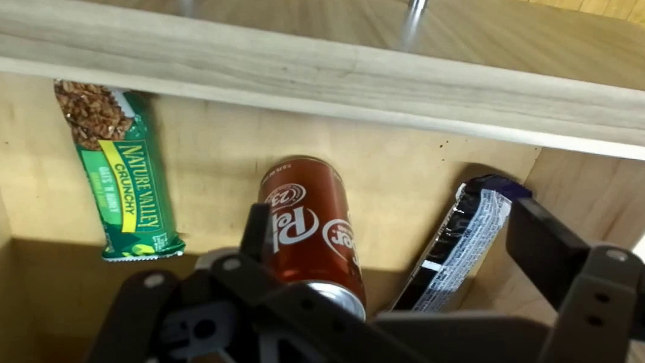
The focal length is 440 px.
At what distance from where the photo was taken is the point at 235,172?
28.0 cm

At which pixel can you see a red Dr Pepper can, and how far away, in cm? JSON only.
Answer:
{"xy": [311, 223], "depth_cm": 21.9}

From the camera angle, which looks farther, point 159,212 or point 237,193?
point 237,193

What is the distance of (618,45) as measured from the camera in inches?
8.06

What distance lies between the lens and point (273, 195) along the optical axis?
0.810ft

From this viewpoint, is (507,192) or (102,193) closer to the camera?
(102,193)

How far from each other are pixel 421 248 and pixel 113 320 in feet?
0.877

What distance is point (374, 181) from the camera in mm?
292

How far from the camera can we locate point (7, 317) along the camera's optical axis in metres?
0.303

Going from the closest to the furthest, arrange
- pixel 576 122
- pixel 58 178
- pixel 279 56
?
pixel 279 56 < pixel 576 122 < pixel 58 178

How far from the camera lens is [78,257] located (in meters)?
0.312

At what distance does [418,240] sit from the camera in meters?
0.325

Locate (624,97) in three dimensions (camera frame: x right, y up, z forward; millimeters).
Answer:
(100, 28, 148)

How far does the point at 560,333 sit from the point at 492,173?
0.217m

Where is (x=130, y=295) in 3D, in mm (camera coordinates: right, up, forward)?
(-43, -26, 98)

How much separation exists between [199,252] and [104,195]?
86mm

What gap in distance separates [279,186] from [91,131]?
106 millimetres

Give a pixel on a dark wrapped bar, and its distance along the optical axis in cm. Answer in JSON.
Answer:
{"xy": [454, 252], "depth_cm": 30.7}

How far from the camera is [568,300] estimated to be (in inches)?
3.58

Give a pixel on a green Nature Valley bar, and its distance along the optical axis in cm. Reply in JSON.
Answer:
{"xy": [130, 186], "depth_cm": 25.2}
